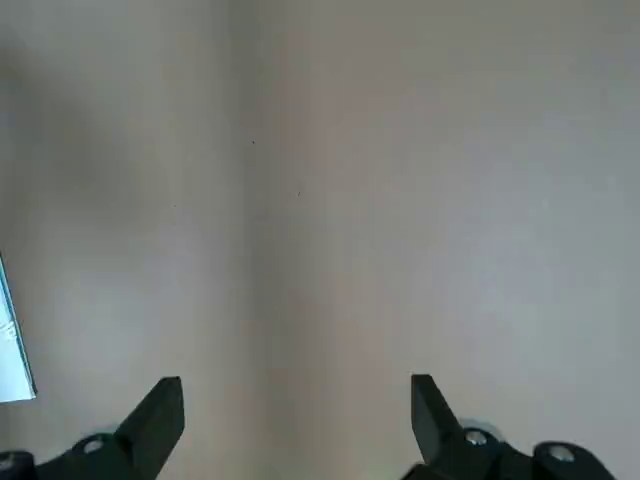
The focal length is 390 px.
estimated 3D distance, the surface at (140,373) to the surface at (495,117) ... 68 cm
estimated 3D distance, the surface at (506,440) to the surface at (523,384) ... 10 cm
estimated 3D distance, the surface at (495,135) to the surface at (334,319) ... 37 cm
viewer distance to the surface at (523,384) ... 62 cm
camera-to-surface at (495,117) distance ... 55 cm
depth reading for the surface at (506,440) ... 63 cm
